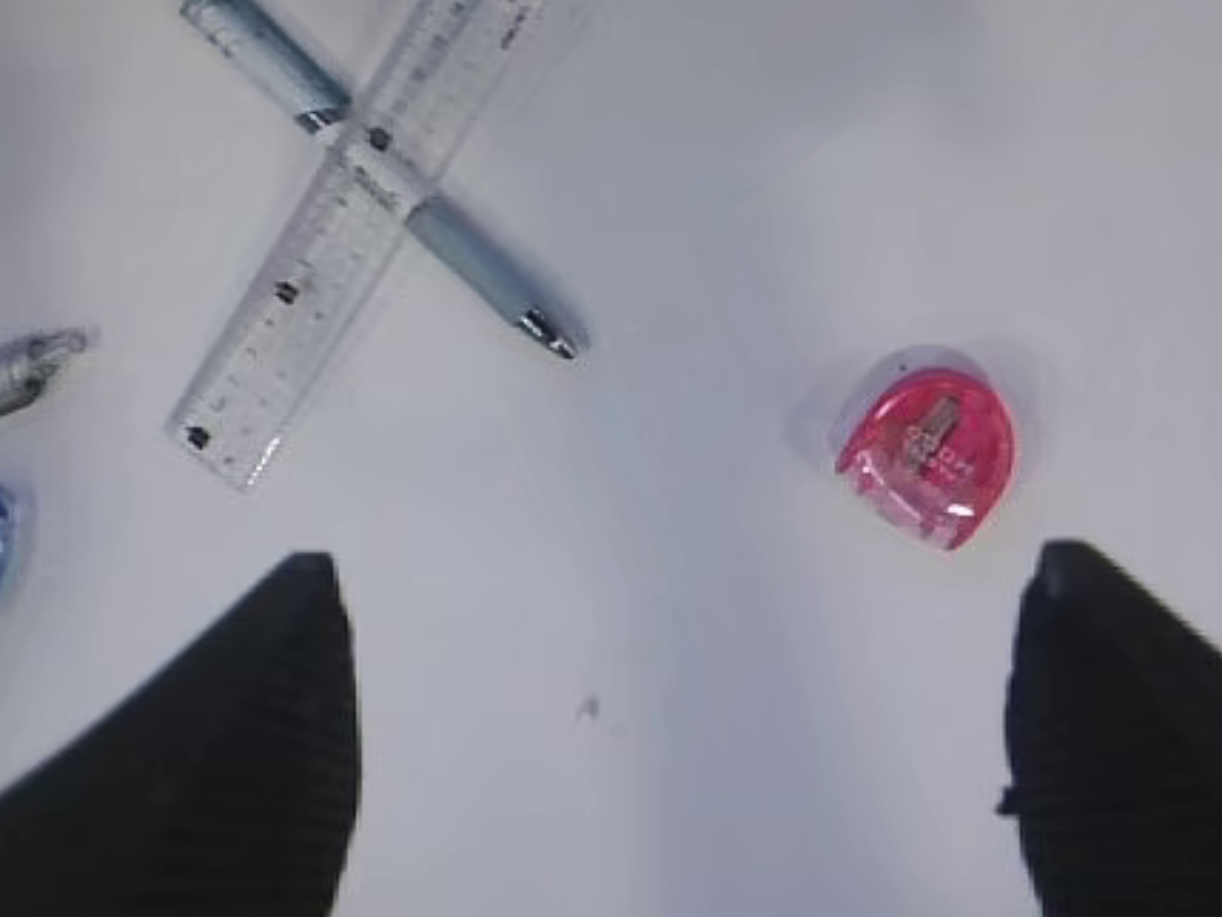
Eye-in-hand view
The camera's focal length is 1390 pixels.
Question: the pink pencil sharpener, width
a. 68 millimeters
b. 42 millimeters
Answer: b

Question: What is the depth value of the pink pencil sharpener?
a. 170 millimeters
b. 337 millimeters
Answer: b

